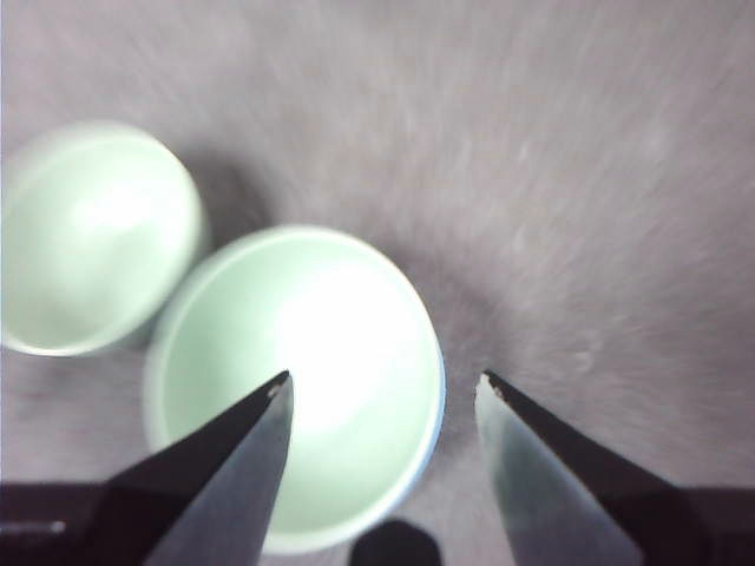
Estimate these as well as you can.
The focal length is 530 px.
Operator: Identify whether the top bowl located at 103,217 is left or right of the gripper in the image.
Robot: left
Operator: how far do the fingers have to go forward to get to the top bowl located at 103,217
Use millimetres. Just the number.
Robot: 225
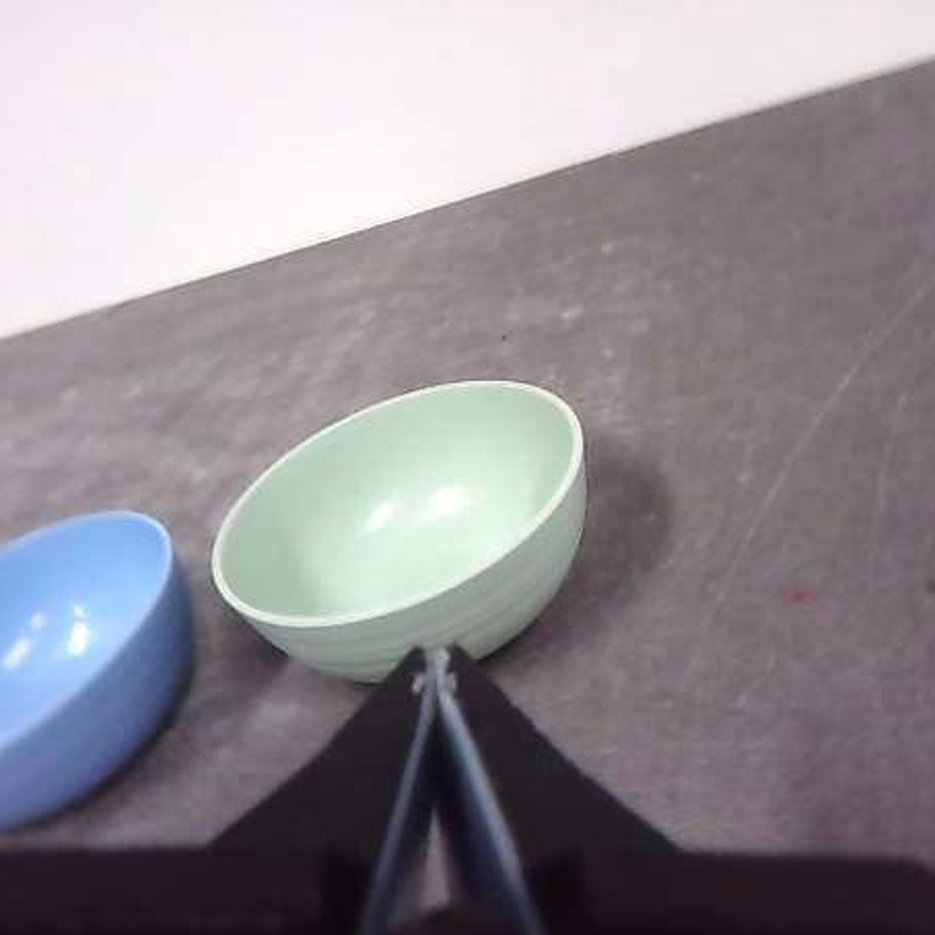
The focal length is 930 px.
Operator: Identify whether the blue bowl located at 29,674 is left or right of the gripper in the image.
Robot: left
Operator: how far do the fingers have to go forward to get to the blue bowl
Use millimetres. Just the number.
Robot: 223
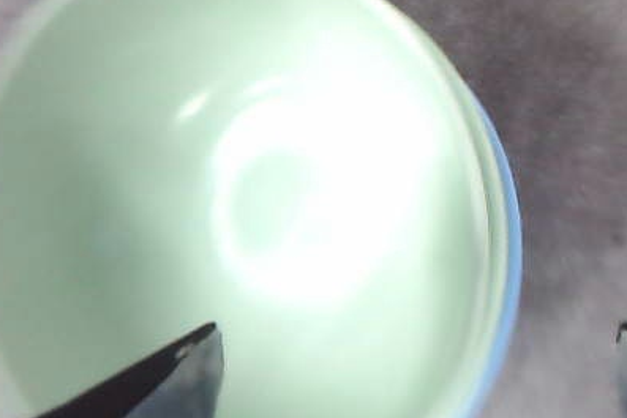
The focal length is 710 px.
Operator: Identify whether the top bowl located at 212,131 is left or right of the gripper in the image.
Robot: left
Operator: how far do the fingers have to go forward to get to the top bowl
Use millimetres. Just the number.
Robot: 106
